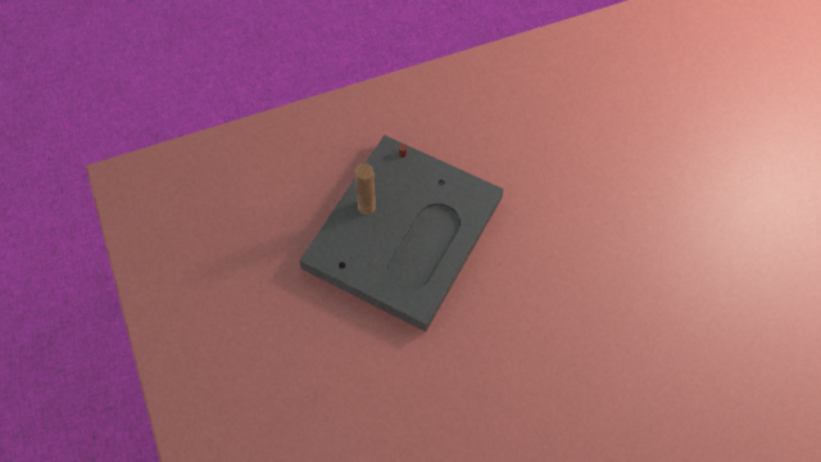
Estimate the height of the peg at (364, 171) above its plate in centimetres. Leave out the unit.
6.3

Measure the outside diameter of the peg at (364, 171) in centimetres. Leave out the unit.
1.6

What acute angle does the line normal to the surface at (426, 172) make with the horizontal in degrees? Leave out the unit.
90

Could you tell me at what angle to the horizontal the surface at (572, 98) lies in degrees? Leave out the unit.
0

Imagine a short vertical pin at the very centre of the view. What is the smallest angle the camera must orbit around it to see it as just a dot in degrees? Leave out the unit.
29

